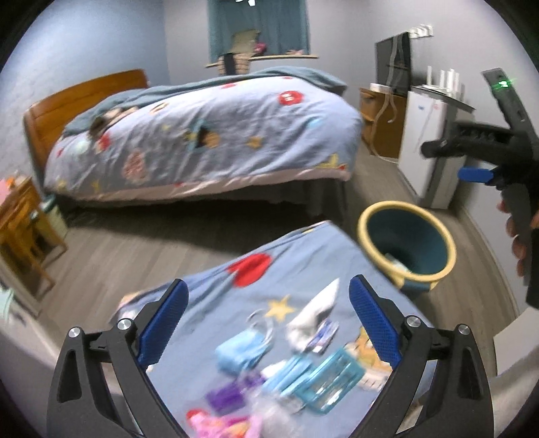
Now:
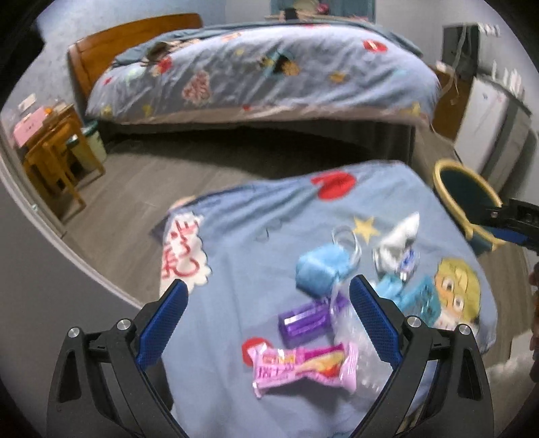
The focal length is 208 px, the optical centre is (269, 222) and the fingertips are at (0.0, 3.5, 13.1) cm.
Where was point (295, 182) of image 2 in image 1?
[214, 272]
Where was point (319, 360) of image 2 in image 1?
[236, 426]
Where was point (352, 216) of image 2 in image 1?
[266, 298]
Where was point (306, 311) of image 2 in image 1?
[229, 388]
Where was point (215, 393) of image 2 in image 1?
out of view
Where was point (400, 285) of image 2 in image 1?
[310, 360]
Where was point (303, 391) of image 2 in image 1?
out of view
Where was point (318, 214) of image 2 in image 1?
[235, 301]
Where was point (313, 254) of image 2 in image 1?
[227, 345]
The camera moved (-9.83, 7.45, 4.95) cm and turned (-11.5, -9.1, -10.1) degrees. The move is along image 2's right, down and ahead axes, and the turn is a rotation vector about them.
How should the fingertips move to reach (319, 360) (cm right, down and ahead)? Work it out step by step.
Same point in image 1: (236, 426)
Lens distortion: too large to triangulate
Estimated depth ≈ 16.0 cm
Right of the camera ≈ 4.7 cm
Down from the camera ≈ 13.0 cm
From the fingertips = (right, down, depth) − fingertips = (4.7, 13.0, 16.0) − (0.0, 3.5, 13.1) = (4.7, 9.5, 2.9) cm
Is that point where the fingertips would close? no
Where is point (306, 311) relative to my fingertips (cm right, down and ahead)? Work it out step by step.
Same point in image 1: (229, 388)
Lens distortion: too large to triangulate
Estimated depth ≈ 20.5 cm
Right of the camera ≈ 3.9 cm
Down from the camera ≈ 9.5 cm
From the fingertips = (right, down, depth) − fingertips = (3.9, 9.5, 20.5) − (0.0, 3.5, 13.1) = (3.9, 6.0, 7.4) cm
Is that point where the fingertips would close? no
